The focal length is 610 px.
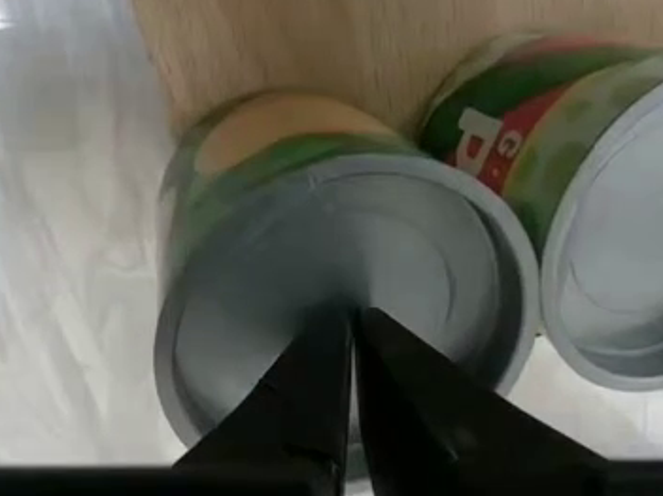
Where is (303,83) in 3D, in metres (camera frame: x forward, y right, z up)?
(0.145, -0.007, 0.039)

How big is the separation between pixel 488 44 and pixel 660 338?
0.08 meters

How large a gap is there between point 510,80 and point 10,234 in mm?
149

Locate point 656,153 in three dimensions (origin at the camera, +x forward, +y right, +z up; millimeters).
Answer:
(109, 56, 16)

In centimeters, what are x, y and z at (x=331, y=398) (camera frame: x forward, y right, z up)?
(7.3, 0.0, -1.8)

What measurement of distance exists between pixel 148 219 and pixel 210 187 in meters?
0.10

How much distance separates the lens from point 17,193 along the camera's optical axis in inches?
7.08

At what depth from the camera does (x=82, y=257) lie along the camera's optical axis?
19.3 centimetres

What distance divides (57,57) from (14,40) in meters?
0.01

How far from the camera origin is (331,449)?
0.06 metres

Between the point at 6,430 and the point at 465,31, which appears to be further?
the point at 6,430

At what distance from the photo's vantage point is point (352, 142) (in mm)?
100

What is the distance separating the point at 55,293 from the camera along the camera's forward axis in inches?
7.69

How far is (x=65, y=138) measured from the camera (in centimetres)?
17.7

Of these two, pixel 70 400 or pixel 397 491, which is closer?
pixel 397 491

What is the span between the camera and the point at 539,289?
10.8 cm

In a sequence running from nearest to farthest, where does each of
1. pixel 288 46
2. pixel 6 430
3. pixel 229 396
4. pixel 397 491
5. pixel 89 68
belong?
pixel 397 491, pixel 229 396, pixel 288 46, pixel 89 68, pixel 6 430

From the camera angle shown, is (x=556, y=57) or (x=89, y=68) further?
(x=89, y=68)

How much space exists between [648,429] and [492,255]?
0.24 meters

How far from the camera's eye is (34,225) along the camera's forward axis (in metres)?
0.18

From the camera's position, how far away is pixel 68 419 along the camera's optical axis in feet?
0.70

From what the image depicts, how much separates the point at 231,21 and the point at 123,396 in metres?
0.14

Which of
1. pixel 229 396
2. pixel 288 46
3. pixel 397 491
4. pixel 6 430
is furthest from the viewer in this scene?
pixel 6 430
